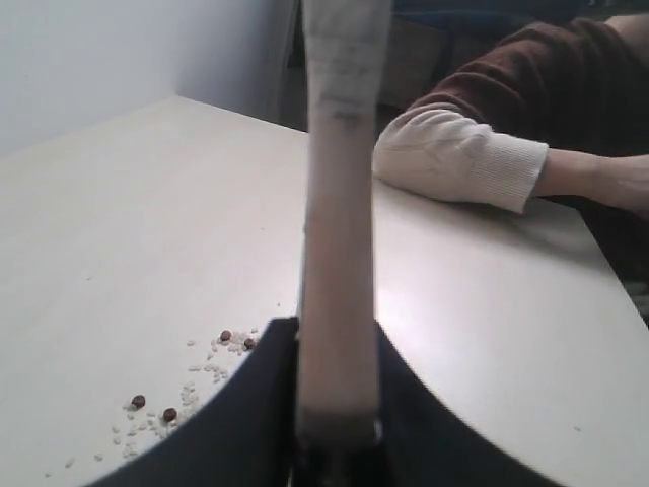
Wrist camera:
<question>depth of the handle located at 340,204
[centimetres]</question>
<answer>Maybe 8.7 cm.</answer>
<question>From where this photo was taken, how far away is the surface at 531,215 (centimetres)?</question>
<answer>72.5 cm from the camera.</answer>
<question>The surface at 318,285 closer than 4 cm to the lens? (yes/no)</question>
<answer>no</answer>
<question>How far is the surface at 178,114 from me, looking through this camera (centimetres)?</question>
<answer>Depth: 78.7 cm.</answer>
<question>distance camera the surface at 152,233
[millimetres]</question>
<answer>Around 461 mm.</answer>
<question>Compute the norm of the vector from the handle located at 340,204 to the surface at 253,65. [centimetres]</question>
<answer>Just about 112.5 cm.</answer>
